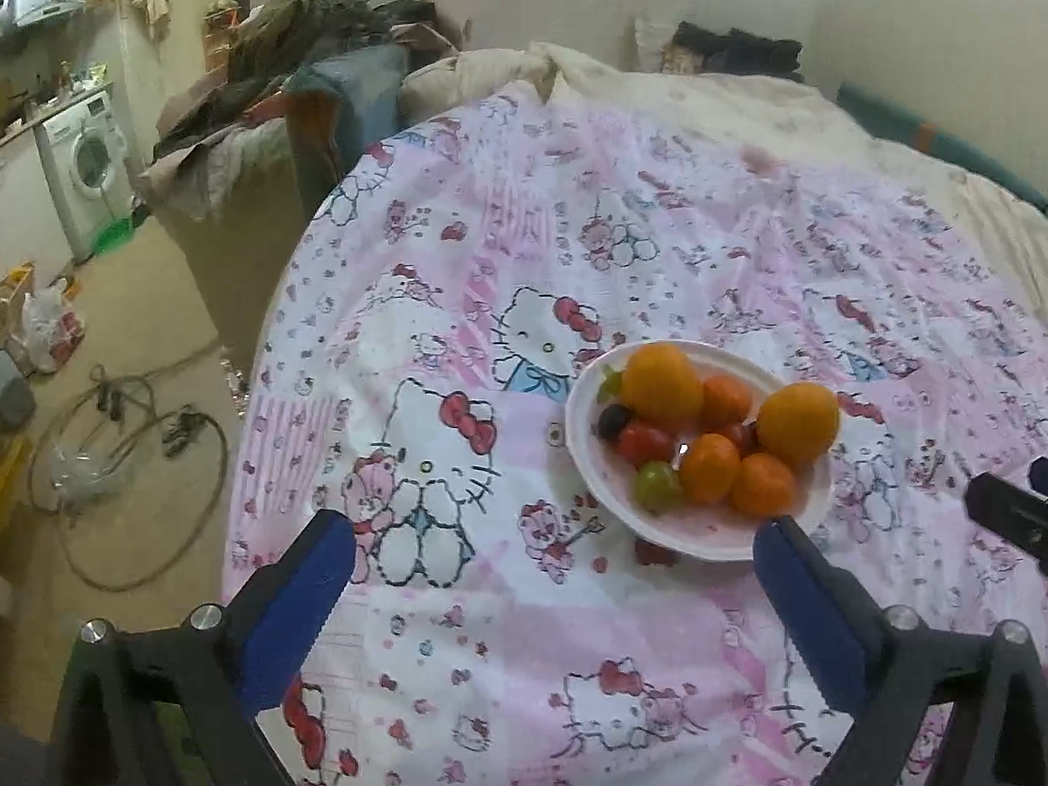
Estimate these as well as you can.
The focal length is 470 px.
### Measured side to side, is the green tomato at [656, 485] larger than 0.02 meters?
Yes.

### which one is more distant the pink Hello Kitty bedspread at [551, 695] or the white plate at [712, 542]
It would be the white plate.

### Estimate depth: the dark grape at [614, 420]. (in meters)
0.320 meters.

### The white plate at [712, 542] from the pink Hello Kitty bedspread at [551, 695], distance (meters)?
That's roughly 0.135 meters.

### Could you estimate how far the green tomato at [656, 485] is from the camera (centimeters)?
Depth: 28.5 centimeters.

